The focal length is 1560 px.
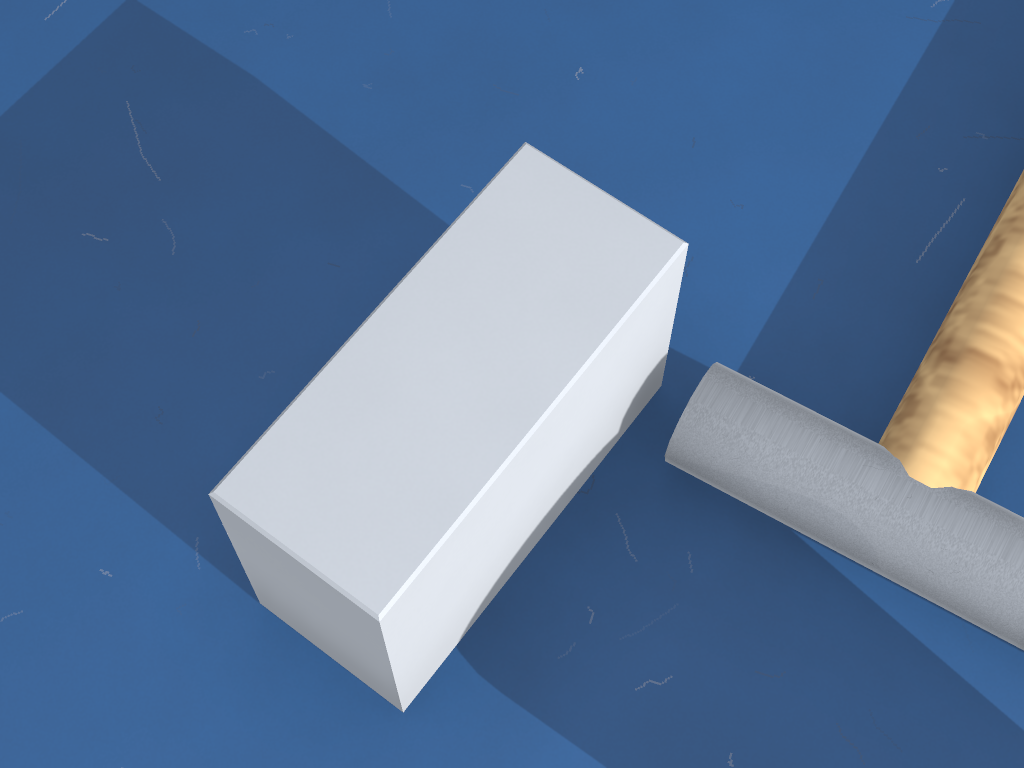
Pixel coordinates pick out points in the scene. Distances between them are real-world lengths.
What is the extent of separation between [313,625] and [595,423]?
0.078 m

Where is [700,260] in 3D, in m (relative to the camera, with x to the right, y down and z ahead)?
(0.050, -0.032, 0.411)

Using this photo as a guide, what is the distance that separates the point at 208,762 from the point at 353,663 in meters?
0.041

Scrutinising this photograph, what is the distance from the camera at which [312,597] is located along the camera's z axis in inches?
12.63

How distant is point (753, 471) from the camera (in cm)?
36.2

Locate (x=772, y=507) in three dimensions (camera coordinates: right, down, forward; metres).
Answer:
(0.061, 0.029, 0.365)

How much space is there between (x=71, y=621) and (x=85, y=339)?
0.246ft

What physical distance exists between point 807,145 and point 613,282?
0.124 m

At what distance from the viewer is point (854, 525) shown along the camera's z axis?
1.168 feet

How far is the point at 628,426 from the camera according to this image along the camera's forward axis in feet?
1.276

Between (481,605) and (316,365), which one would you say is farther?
(316,365)

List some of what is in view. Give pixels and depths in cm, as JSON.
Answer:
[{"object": "box", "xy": [456, 423], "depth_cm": 31.3}]

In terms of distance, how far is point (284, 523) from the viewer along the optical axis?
30.4 centimetres

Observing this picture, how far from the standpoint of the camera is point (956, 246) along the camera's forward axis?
1.355ft

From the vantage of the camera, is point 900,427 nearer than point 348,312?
Yes

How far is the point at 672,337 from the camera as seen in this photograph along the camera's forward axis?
0.401 meters

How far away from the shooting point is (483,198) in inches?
13.23
